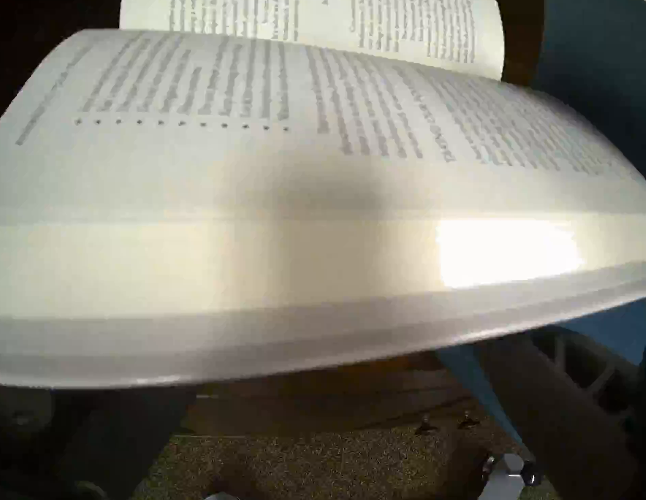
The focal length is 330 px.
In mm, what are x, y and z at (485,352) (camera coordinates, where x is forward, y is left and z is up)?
(94, -48, -31)

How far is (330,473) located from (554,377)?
83.5cm

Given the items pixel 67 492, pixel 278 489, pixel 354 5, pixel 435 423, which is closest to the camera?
pixel 67 492

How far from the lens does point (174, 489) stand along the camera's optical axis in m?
0.668

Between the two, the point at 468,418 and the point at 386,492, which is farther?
the point at 386,492

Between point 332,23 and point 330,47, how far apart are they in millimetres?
14

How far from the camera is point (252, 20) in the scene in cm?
15.3

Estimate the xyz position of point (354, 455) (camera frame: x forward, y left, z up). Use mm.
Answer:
(769, -70, -493)

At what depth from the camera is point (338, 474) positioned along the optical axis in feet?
2.435

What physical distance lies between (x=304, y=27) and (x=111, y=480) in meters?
0.193

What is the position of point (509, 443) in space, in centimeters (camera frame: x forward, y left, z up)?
(83.3, -50.7, -54.4)

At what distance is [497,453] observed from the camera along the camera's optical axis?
2.673ft

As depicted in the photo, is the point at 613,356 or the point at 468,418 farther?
the point at 468,418

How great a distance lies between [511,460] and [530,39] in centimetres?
88.3

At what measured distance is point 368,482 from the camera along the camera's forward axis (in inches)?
29.25

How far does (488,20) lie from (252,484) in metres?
0.887

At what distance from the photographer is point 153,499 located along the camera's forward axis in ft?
2.124

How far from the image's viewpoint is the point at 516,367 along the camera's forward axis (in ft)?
0.260

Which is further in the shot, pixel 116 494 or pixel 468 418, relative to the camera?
pixel 468 418

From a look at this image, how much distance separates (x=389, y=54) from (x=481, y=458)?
995mm

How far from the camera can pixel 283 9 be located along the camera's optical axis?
0.156 meters

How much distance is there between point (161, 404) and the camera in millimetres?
77

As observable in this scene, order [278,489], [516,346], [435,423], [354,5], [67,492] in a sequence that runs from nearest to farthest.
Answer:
[67,492]
[516,346]
[354,5]
[435,423]
[278,489]
